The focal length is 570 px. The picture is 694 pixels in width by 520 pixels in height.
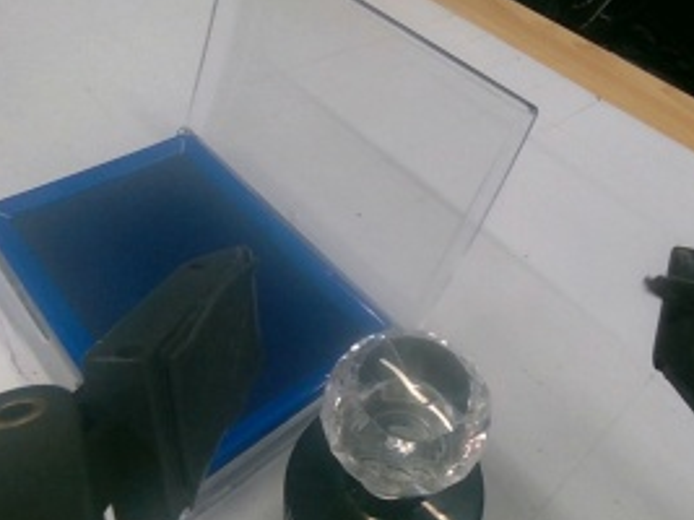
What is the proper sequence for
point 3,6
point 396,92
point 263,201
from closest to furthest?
point 396,92
point 263,201
point 3,6

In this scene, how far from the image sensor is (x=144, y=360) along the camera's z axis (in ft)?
0.222

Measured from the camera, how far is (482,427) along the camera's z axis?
11.0 centimetres

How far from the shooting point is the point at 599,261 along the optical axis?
9.23 inches

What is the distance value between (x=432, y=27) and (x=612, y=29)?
168.9 cm

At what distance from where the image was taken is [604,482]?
170mm

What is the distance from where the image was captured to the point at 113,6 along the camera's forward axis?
13.81 inches

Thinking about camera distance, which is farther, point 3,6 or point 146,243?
point 3,6

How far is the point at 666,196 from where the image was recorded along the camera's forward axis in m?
0.267

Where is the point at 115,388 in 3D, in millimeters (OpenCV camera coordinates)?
(-27, 15, 68)

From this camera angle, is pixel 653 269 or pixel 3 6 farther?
pixel 3 6

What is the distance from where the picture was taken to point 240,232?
0.214 meters

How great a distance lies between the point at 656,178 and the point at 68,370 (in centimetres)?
27.4

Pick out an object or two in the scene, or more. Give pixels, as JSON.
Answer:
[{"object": "faceted clear knob", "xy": [406, 414]}]

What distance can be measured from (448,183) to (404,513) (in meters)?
0.098

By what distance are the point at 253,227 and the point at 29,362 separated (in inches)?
3.29

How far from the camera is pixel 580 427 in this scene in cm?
18.2

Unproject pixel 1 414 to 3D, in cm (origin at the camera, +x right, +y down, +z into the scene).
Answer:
(-3.8, 1.7, 6.7)
